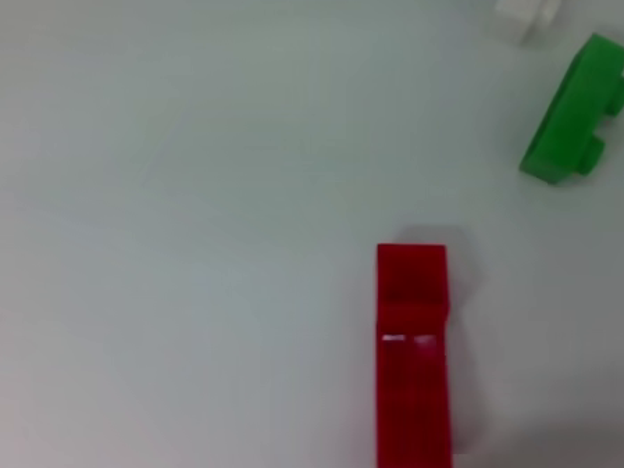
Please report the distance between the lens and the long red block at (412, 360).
approx. 18.2 centimeters

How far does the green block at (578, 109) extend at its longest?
approx. 3.4 centimeters

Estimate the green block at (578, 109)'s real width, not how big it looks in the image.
approx. 1.2 centimeters

